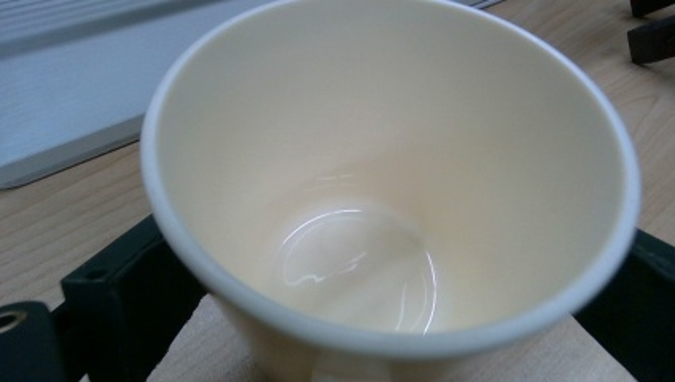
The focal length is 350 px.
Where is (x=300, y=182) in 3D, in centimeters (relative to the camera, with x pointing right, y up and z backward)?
(-1.3, 0.3, -12.0)

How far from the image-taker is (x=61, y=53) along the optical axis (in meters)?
0.186

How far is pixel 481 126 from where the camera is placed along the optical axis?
0.313 feet

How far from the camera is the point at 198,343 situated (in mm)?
121

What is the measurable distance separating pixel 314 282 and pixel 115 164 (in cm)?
11.7

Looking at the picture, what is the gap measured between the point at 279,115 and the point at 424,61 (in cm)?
4.3

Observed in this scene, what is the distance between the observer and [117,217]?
0.148 m

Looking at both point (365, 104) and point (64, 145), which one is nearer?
point (365, 104)

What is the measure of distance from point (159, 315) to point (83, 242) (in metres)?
0.098

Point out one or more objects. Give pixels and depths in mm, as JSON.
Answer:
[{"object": "cup", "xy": [382, 159], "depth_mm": 122}]

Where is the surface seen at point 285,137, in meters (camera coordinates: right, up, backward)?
(-0.015, 0.016, -0.102)

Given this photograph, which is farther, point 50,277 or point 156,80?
point 156,80

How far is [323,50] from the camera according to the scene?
0.305 ft

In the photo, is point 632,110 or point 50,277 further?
point 632,110

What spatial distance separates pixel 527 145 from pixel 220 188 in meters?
0.078

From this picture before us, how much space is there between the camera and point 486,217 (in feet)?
0.328

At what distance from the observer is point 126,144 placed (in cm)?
17.1

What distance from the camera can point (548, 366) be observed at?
12.0cm
